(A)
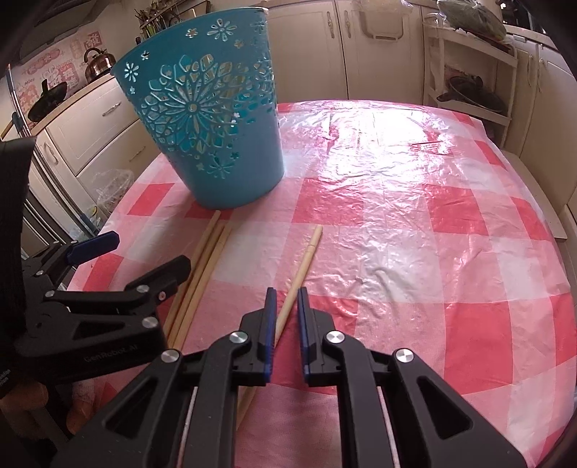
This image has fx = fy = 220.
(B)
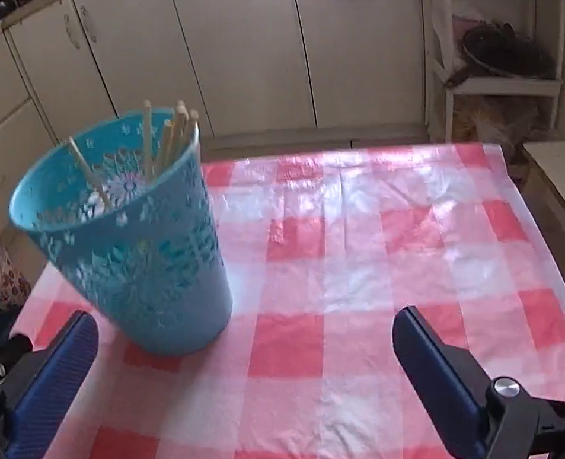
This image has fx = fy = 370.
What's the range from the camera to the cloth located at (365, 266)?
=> 31.3 centimetres.
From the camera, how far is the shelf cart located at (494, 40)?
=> 80.1 centimetres.
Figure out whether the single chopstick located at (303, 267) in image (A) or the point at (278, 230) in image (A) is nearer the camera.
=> The single chopstick located at (303, 267) in image (A).
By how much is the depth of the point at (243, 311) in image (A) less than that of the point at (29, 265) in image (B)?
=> 91.1 centimetres.
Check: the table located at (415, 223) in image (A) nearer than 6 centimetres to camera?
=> No.
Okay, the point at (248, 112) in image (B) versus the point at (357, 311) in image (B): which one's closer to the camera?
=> The point at (357, 311) in image (B).
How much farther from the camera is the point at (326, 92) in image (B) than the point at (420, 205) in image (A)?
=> 95.0 centimetres.
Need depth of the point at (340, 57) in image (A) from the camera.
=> 72.1 centimetres.
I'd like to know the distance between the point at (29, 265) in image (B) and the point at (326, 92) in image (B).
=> 117.2 centimetres.
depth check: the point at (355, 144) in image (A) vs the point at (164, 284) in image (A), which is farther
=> The point at (355, 144) in image (A).
